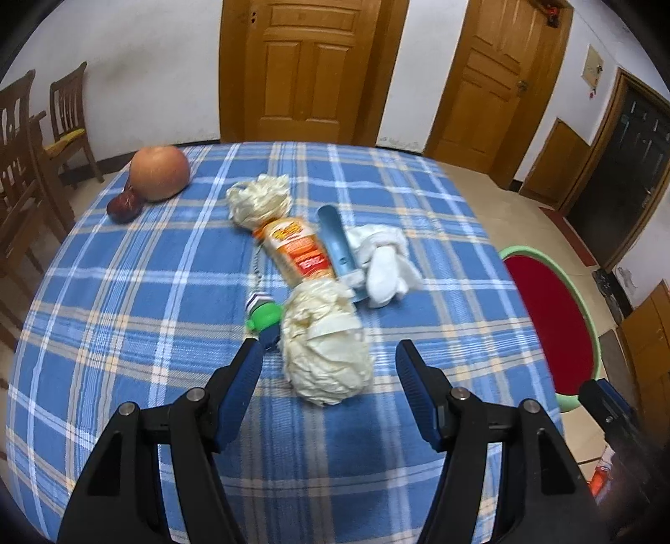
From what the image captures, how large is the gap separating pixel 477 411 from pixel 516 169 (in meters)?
2.396

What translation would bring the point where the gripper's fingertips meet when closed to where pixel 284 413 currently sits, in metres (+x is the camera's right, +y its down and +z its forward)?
(-0.028, 0.048, 0.009)

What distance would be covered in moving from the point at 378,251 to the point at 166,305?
167 millimetres

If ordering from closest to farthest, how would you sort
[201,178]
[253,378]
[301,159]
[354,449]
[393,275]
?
[253,378] → [354,449] → [393,275] → [201,178] → [301,159]

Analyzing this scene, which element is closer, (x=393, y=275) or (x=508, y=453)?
(x=508, y=453)

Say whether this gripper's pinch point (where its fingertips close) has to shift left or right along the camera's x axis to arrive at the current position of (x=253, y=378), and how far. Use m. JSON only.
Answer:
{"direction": "left", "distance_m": 0.033}

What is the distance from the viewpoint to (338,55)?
3.760 feet

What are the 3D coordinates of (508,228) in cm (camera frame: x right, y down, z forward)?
(117.7, -32.4, 139.8)

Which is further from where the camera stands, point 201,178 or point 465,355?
point 201,178

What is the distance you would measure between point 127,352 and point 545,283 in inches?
21.14

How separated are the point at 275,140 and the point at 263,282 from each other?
1.716 metres

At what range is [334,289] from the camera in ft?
0.425

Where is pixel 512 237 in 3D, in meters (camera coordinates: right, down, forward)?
(1.149, -0.248, 1.331)

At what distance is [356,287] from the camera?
178 millimetres

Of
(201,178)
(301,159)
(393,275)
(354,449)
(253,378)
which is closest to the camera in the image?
(253,378)

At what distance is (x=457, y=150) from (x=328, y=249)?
83.20 inches

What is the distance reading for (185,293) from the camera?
0.180m

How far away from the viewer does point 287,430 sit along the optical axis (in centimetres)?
13.2

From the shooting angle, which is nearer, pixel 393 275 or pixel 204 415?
pixel 204 415

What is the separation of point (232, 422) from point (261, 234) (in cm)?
16.2

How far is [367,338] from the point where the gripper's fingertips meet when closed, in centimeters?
5.7

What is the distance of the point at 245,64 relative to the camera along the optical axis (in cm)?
111.7

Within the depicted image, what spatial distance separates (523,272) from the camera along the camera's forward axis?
0.326m

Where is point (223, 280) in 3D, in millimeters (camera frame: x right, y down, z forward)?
(-86, 3, 193)

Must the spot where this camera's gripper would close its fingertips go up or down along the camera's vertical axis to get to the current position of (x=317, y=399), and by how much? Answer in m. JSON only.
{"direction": "down", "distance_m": 0.031}

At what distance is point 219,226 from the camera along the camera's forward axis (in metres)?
0.230

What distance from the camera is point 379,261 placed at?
17.8 centimetres
